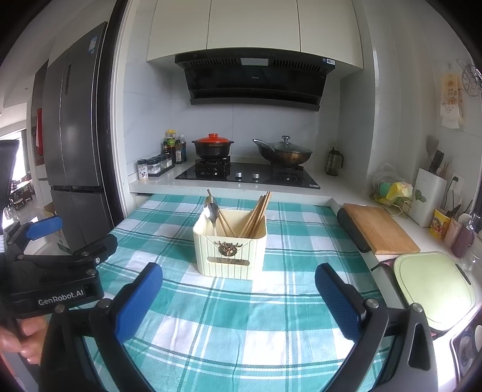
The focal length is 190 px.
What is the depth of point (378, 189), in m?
0.724
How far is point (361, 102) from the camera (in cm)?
75.9
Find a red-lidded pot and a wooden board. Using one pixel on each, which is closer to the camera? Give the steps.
Red-lidded pot: at (211, 147), depth ≈ 99.2 cm
Wooden board: at (384, 234), depth ≈ 45.4 cm
Comparison: 45.4 < 99.2
Closer to the camera: wooden board
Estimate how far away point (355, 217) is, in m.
0.558
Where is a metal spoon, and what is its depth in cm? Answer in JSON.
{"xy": [211, 208], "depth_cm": 46.8}
